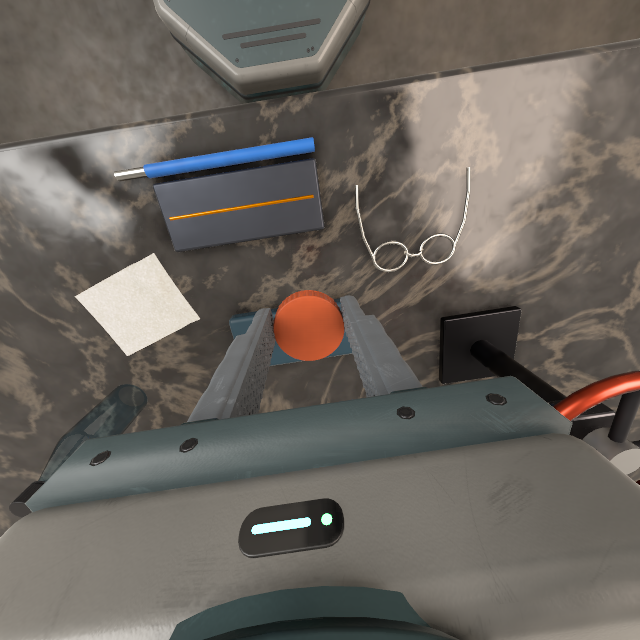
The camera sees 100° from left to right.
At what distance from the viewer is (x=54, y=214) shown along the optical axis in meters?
0.366

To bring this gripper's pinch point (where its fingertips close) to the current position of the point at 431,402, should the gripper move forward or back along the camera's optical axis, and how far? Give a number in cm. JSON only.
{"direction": "back", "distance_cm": 13.6}

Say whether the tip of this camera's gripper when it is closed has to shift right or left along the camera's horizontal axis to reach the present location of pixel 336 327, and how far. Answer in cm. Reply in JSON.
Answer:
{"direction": "right", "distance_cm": 2.2}

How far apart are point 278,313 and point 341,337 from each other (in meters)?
0.051

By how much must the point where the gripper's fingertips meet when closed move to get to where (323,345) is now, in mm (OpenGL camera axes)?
(12, -23, 4)

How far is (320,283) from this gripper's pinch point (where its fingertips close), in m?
0.219

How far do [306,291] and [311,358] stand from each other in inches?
2.07

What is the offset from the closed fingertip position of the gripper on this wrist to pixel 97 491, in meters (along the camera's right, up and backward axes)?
(-0.042, -0.043, 0.147)

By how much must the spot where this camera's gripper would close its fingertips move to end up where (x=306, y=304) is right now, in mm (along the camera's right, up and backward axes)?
(0, 8, 17)

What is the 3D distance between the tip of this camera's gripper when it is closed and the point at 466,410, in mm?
150

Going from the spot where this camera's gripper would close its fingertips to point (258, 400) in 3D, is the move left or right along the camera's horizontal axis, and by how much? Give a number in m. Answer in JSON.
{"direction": "left", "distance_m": 0.021}

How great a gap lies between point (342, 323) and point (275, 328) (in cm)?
5.0

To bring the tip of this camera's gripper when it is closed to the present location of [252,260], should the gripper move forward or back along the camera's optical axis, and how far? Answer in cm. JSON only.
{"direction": "forward", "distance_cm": 19.4}

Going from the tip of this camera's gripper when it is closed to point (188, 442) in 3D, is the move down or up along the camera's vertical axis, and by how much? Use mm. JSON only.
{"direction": "down", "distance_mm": 36}

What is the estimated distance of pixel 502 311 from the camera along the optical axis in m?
0.436

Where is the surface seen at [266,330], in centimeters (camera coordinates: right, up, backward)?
(-3.6, -0.7, -17.7)

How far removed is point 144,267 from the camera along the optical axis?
39.6 cm

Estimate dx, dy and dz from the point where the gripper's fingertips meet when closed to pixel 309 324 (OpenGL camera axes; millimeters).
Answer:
(2, -6, 11)

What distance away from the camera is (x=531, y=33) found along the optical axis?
0.889 m

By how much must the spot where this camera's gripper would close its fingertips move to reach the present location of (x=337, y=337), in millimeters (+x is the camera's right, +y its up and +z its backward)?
(23, -16, 6)
